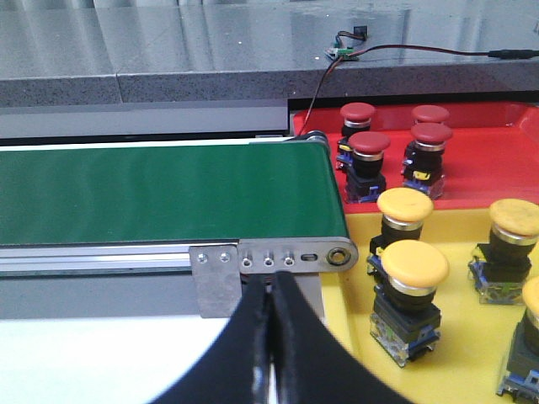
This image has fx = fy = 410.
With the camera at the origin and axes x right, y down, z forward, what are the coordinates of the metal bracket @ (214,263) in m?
[-0.036, 0.049, 0.288]

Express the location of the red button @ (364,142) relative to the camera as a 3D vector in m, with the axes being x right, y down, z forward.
[0.090, -0.046, 0.384]

